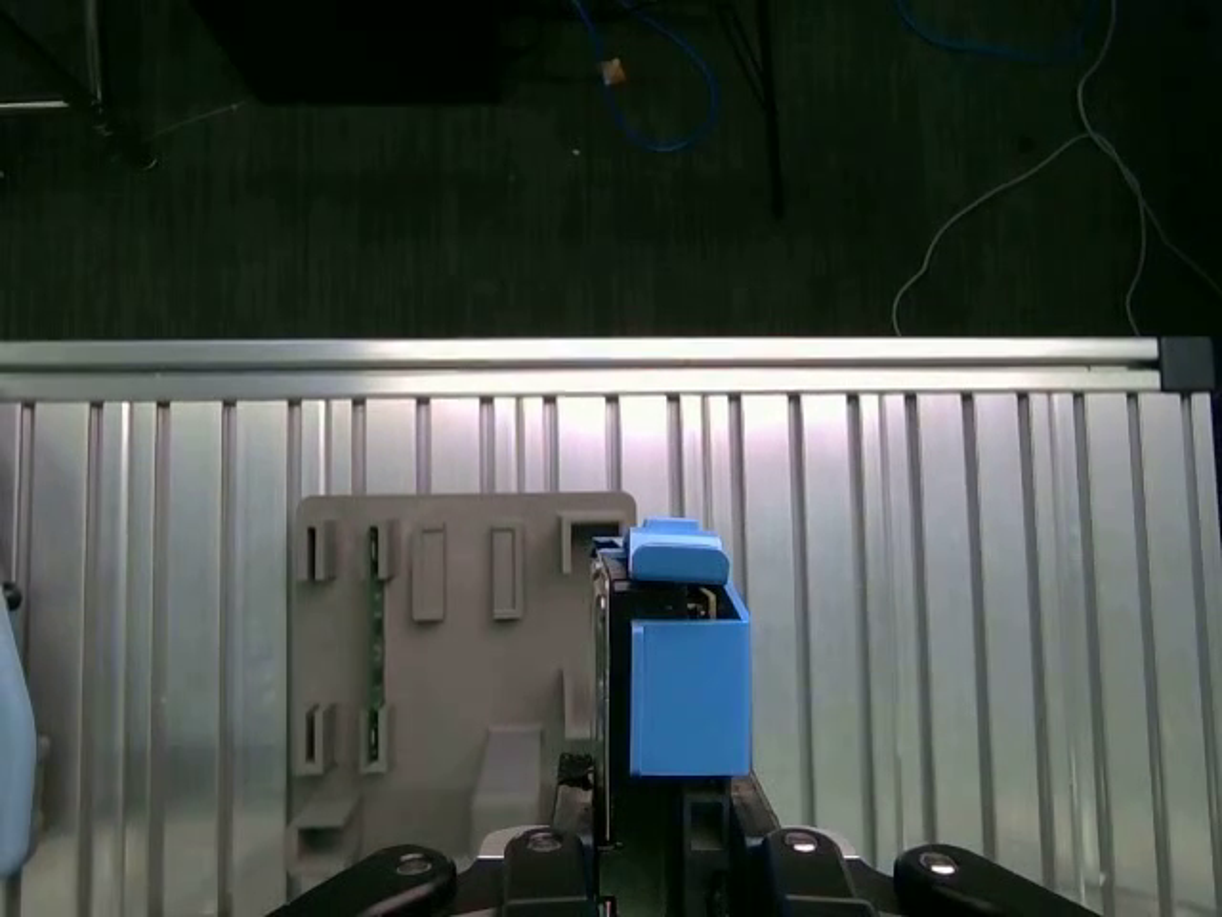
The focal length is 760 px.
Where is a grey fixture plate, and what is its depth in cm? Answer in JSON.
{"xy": [438, 669], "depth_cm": 45.4}
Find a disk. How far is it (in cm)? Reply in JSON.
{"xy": [680, 661], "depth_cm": 11.9}
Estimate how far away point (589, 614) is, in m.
0.463
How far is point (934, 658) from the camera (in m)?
0.490
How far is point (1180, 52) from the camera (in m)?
1.419
